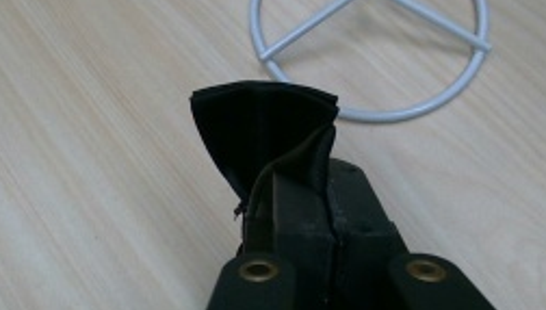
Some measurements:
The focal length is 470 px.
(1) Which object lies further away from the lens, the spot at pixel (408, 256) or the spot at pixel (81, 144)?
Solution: It would be the spot at pixel (81, 144).
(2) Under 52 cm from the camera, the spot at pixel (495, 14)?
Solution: Yes
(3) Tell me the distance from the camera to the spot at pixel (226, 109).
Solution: Roughly 12.3 cm.
